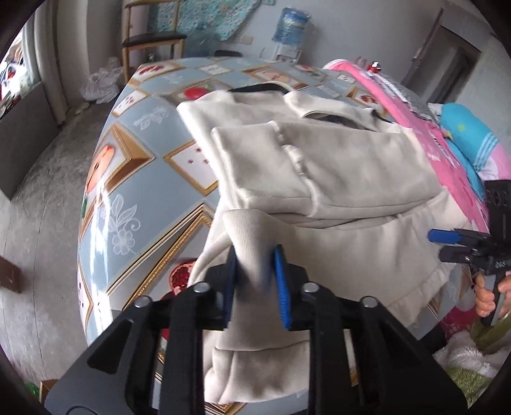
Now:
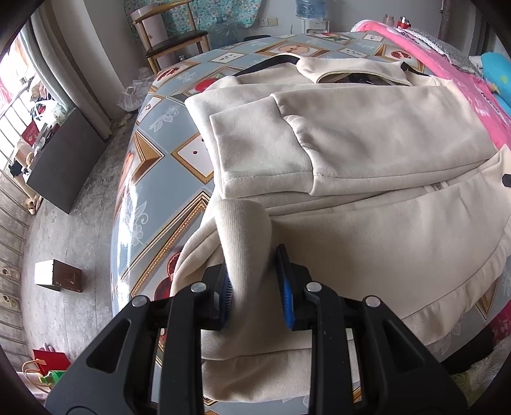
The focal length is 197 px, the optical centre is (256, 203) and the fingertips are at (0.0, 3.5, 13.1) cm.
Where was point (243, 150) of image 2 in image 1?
[251, 171]
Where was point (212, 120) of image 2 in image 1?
[216, 133]
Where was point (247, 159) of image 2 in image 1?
[256, 179]
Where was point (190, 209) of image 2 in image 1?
[190, 221]
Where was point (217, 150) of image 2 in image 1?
[224, 165]
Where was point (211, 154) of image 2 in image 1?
[215, 168]
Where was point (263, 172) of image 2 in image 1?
[277, 194]
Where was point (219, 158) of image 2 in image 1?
[227, 173]
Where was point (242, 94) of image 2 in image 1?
[239, 113]
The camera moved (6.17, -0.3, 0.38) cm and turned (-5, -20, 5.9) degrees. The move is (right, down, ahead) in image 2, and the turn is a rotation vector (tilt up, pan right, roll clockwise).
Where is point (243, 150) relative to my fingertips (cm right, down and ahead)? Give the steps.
Match in image 1: (251, 171)
Lens distortion: small
With the camera's turn undone = (251, 171) rotated by (5, 20, -5.9) degrees = (318, 148)
Disparity in x = 318 - 243 = 75 px
Pixels from centre = 318 - 256 = 62 px
Depth = (focal length * move right - pixels from centre * move ahead) / disparity = (197 * 6.17 - 62 * 0.38) / 75 = (1215.49 - 23.56) / 75 = 1191.93 / 75 = 15.9 cm
Right of the camera = (x - centre x) * depth / focal length = (243 - 256) * 15.9 / 197 = -1.0 cm
Down from the camera = (y - centre y) * depth / focal length = (150 - 203) * 15.9 / 197 = -4.3 cm
From the fingertips = (right, down, depth) - fingertips = (-1.0, -4.3, 15.9) - (0.0, 3.5, 13.1) = (-1.0, -7.8, 2.8) cm
Between the fingers? no
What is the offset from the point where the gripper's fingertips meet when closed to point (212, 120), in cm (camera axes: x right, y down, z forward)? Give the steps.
Match in image 1: (216, 133)
Lens distortion: small
With the camera's turn undone = (216, 133) rotated by (5, 20, -5.9) degrees = (277, 115)
Disparity in x = 277 - 212 = 65 px
Pixels from centre = 277 - 256 = 21 px
Depth = (focal length * move right - pixels from centre * move ahead) / disparity = (197 * 6.17 - 21 * 0.38) / 65 = (1215.49 - 7.98) / 65 = 1207.51 / 65 = 18.6 cm
Right of the camera: about -4.6 cm
Down from the camera: about -8.5 cm
From the fingertips = (right, down, depth) - fingertips = (-4.6, -8.5, 18.6) - (0.0, 3.5, 13.1) = (-4.6, -12.0, 5.5) cm
Between the fingers? no
